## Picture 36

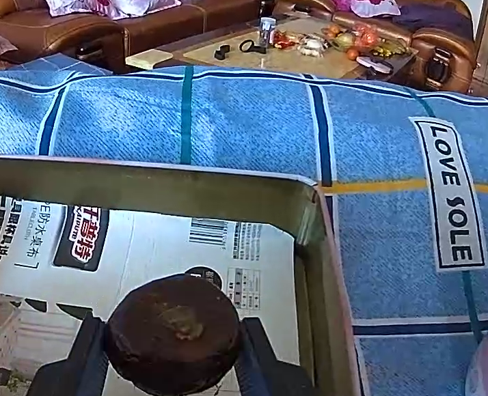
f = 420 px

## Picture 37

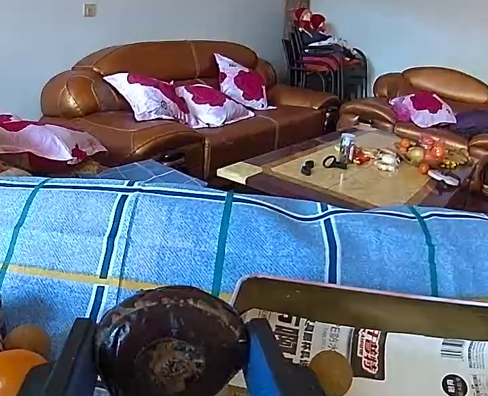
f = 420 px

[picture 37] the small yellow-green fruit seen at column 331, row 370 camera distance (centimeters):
21.1
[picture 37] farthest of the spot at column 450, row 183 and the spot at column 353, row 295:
spot at column 450, row 183
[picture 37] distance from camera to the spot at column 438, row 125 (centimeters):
300.9
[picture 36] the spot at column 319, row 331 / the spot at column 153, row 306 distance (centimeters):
8.8
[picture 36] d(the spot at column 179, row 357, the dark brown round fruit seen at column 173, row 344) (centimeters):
0.4
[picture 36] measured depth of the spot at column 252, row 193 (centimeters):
19.9
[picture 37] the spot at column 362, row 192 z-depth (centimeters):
144.7
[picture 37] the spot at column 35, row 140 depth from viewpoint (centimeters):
127.8
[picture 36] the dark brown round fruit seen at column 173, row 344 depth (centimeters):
10.1
